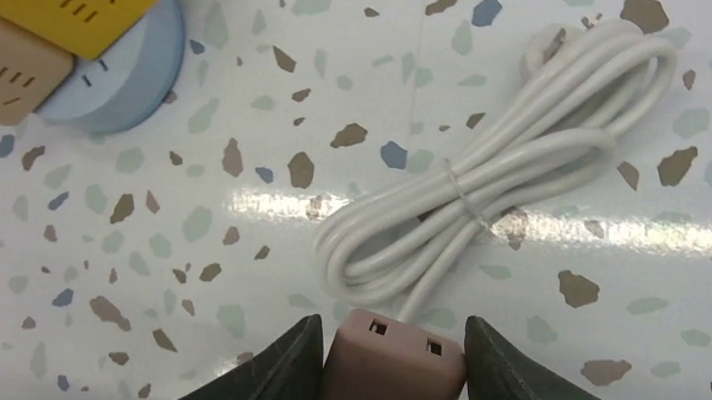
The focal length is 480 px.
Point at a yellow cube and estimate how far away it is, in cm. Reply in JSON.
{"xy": [79, 9], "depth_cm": 21.5}
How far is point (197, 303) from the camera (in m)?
0.262
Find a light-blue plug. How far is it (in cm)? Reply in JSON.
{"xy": [114, 91], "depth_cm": 24.3}
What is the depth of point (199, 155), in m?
0.264
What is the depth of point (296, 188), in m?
0.251
